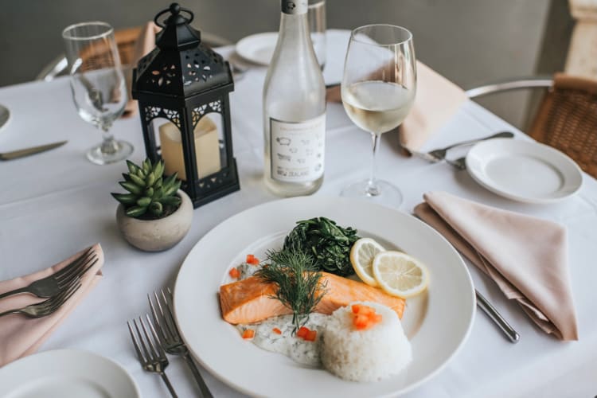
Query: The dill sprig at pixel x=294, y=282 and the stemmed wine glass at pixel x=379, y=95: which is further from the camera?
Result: stemmed wine glass
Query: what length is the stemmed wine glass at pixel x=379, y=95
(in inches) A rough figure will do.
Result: 7
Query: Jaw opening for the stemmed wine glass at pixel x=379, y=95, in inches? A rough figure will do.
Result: 3
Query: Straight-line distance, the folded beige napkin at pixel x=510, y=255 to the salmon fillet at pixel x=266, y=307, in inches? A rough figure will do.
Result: 10
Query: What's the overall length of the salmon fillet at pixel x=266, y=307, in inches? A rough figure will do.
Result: 7
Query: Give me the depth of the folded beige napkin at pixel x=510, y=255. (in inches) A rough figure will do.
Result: 32
